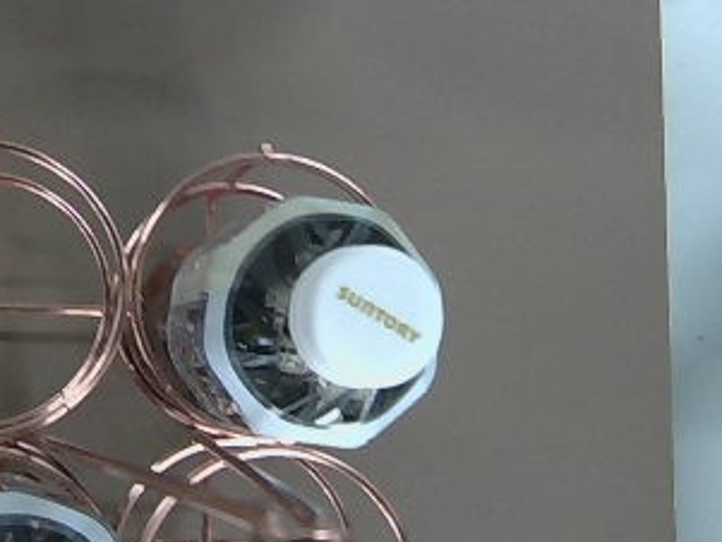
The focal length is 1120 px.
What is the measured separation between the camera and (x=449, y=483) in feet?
1.608

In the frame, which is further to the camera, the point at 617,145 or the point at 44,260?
the point at 617,145

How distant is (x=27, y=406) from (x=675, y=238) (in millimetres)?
385

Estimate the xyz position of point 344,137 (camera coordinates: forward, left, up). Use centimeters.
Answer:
(48.9, 0.7, 5.8)

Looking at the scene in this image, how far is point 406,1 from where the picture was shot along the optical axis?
0.505 metres

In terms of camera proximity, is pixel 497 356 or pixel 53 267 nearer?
pixel 53 267

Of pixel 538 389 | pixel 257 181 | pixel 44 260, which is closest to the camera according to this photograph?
pixel 44 260

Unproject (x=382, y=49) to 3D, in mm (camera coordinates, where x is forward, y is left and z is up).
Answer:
(499, -10, 99)

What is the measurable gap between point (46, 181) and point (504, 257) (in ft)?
0.669

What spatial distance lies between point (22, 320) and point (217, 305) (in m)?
0.163

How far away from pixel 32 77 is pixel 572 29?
25.0 centimetres

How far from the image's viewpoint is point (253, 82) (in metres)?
0.478

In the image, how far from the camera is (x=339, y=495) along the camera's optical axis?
0.473 m

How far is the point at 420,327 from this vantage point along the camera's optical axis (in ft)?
0.950

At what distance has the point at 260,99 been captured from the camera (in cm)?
47.8

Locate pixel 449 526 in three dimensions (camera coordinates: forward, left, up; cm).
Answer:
(48.8, -3.7, -10.8)

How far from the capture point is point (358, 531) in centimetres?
47.6

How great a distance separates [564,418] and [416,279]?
24.1 cm

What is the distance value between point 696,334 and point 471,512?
8.82 inches

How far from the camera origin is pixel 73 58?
0.453 meters

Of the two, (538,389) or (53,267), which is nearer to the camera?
(53,267)

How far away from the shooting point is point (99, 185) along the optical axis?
0.452 meters

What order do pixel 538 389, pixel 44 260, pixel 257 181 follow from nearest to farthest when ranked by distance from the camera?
pixel 44 260 → pixel 257 181 → pixel 538 389
